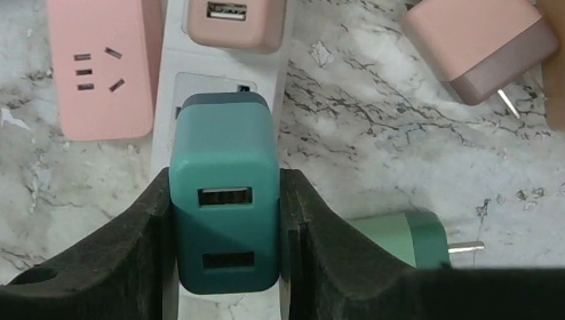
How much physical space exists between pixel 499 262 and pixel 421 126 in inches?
2.77

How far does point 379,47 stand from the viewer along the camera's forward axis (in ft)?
0.715

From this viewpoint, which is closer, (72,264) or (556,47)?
(72,264)

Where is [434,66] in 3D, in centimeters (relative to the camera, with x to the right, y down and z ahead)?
(6.2, -3.8, 20.4)

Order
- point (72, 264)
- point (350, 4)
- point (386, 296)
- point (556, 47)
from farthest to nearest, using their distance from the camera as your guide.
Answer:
point (350, 4), point (556, 47), point (72, 264), point (386, 296)

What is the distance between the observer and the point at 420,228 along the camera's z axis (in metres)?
0.208

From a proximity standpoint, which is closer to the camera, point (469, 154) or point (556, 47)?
point (556, 47)

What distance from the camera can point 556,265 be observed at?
0.235 m

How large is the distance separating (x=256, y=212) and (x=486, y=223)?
0.485ft

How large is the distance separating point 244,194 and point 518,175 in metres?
0.154

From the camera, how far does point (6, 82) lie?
9.39 inches

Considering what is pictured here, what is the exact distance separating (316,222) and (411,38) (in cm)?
13.2

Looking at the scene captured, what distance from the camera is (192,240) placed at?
0.118 m

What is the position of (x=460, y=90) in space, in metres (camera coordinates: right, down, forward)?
(0.069, -0.027, 0.196)

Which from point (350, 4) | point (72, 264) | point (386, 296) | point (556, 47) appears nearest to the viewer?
point (386, 296)

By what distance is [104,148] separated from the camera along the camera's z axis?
239mm

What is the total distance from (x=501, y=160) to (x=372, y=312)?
197 mm

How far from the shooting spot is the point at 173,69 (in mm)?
198

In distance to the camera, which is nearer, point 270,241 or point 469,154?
point 270,241

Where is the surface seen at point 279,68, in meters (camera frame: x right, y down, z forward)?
(-0.001, -0.037, 0.197)

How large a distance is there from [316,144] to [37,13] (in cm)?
15.0

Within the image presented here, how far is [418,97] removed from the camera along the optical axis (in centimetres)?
22.0

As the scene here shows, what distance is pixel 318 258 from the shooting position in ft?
0.268
